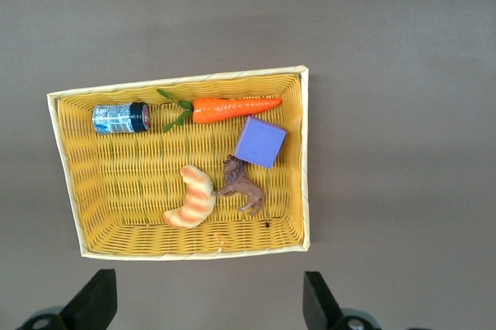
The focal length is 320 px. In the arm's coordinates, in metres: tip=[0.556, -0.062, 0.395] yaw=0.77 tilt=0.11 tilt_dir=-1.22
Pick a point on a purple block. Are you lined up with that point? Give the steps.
Purple block: at (260, 140)
Where the gripper would land: (234, 153)
Error right in the image ≈ 0.039 m
Error up in the image ≈ 0.022 m
Image right, in the arm's axes = (cos(yaw), sin(yaw)) = (cos(0.77), sin(0.77)) = (0.718, 0.696)
Image up, in the arm's axes = (-sin(yaw), cos(yaw)) = (-0.696, 0.718)
Move = error right × image right + error up × image up = 0.039 × (0.718, 0.696) + 0.022 × (-0.696, 0.718) = (0.013, 0.043) m
Goal = tip + move = (0.556, -0.062) + (0.013, 0.043) = (0.569, -0.019) m
Length of the move = √(0.013² + 0.043²) = 0.045 m
Lined up (within 0.02 m)? 0.045 ≥ 0.02, so no
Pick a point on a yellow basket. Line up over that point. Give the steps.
Yellow basket: at (123, 178)
Where the gripper would land: (234, 153)
Error right in the image ≈ -0.200 m
Error up in the image ≈ -0.053 m
Image right, in the arm's axes = (cos(yaw), sin(yaw)) = (cos(0.77), sin(0.77)) = (0.718, 0.696)
Image up, in the arm's axes = (-sin(yaw), cos(yaw)) = (-0.696, 0.718)
Move = error right × image right + error up × image up = -0.200 × (0.718, 0.696) + (-0.053) × (-0.696, 0.718) = (-0.107, -0.177) m
Goal = tip + move = (0.556, -0.062) + (-0.107, -0.177) = (0.449, -0.239) m
Length of the move = √((-0.107)² + (-0.177)²) = 0.207 m
Lined up already (within 0.02 m)? 0.207 ≥ 0.02, so no
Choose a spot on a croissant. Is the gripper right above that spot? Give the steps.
Croissant: at (200, 202)
Where the gripper would land: (234, 153)
Error right in the image ≈ -0.059 m
Error up in the image ≈ -0.086 m
Image right, in the arm's axes = (cos(yaw), sin(yaw)) = (cos(0.77), sin(0.77)) = (0.718, 0.696)
Image up, in the arm's axes = (-sin(yaw), cos(yaw)) = (-0.696, 0.718)
Move = error right × image right + error up × image up = -0.059 × (0.718, 0.696) + (-0.086) × (-0.696, 0.718) = (0.017, -0.103) m
Goal = tip + move = (0.556, -0.062) + (0.017, -0.103) = (0.573, -0.165) m
Length of the move = √(0.017² + (-0.103)²) = 0.104 m
Lined up (within 0.02 m)? 0.104 ≥ 0.02, so no
